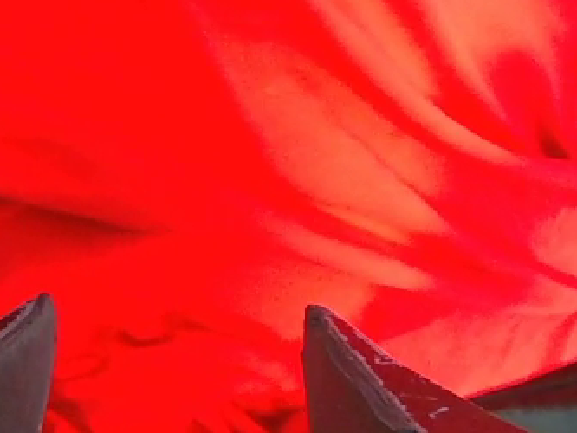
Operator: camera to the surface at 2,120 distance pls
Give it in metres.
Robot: 0.164
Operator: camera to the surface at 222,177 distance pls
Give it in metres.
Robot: 0.217
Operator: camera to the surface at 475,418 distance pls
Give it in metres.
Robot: 0.089
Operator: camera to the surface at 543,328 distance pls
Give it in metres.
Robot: 0.408
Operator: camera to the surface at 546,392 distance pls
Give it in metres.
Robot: 0.233
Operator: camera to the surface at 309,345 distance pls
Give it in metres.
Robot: 0.144
